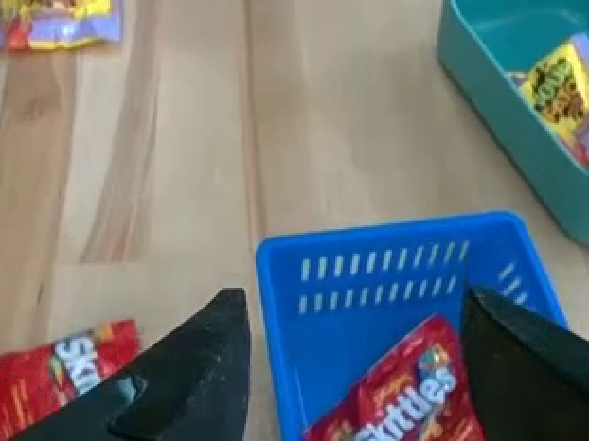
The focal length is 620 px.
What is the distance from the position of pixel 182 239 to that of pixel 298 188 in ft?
0.22

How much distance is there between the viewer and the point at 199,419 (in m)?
0.07

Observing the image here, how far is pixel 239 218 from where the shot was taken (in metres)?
0.32

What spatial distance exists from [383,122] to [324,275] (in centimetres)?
13.0

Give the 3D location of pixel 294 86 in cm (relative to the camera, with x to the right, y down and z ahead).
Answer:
(0.0, -8.0, 36.8)

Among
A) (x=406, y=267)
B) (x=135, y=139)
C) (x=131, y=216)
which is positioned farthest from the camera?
(x=135, y=139)

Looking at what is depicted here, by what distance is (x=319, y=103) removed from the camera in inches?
14.23

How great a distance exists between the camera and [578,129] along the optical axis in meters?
0.34

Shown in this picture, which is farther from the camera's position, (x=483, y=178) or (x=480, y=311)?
(x=483, y=178)

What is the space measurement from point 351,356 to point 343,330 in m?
0.01

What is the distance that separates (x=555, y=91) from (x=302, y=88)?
5.72 inches

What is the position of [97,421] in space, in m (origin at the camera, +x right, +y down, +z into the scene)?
(-0.020, 0.020, 0.062)

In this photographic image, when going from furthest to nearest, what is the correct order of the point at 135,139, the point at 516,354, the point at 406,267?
the point at 135,139 → the point at 406,267 → the point at 516,354

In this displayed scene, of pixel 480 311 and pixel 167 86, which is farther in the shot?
pixel 167 86

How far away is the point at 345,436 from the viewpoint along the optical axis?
0.25 meters

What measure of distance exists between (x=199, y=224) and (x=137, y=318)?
0.06 metres

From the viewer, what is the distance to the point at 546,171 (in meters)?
0.31

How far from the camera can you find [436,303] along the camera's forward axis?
29.0 cm

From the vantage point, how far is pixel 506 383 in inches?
3.45

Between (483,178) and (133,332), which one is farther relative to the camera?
(483,178)

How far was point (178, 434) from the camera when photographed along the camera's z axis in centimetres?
6.4

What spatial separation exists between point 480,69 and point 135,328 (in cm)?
22.3

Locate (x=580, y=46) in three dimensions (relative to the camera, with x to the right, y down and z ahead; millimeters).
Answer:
(167, -102, 353)
